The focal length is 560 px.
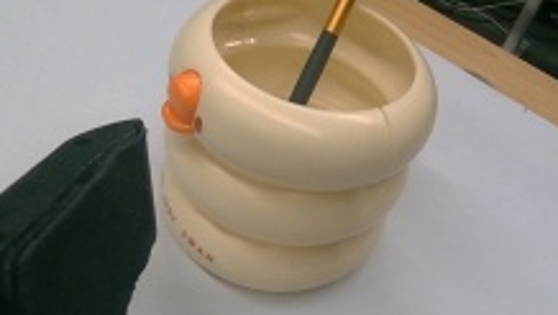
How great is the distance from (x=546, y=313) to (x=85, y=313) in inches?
9.74

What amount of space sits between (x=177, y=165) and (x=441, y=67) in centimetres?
24.7

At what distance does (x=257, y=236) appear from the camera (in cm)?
21.1

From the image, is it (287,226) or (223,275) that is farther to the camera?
(223,275)

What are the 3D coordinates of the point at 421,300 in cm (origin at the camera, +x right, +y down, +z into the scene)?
(6.6, 6.6, 25.5)

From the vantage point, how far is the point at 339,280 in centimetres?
25.5

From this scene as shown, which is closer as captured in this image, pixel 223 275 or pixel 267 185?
pixel 267 185

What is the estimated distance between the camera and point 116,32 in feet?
1.122

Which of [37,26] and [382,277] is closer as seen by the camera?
[382,277]

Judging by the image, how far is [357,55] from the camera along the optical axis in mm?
253

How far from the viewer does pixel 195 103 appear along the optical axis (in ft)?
0.612

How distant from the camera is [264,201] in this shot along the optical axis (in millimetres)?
199

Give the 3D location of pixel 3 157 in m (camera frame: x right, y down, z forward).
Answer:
(-0.123, -0.001, 0.266)

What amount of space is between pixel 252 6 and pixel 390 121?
8.6cm

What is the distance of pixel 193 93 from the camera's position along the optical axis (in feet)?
0.610

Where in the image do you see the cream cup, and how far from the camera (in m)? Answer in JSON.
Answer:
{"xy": [298, 142], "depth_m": 0.180}

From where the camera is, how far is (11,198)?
0.075 metres

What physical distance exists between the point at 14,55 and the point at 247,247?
181 mm
